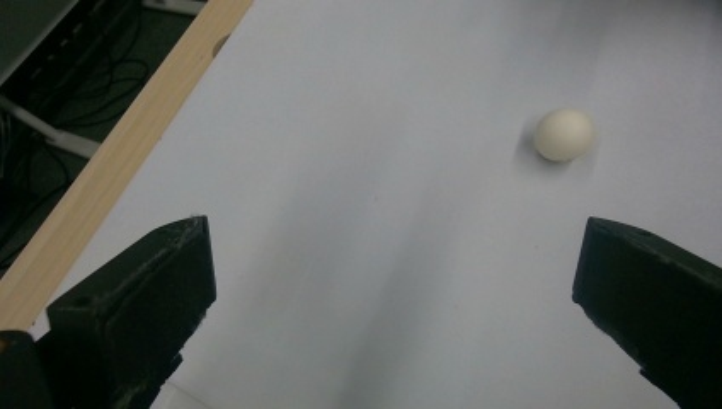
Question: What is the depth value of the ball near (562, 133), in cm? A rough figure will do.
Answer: Roughly 26 cm from the viewpoint.

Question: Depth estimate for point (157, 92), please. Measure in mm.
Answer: Its depth is about 436 mm.

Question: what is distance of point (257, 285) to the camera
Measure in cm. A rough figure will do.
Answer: Its depth is about 29 cm.

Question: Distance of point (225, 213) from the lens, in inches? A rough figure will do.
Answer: Its depth is about 13 in.

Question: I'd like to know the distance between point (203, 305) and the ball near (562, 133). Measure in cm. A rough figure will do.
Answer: Looks like 26 cm.

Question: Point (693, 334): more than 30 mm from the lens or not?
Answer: Yep

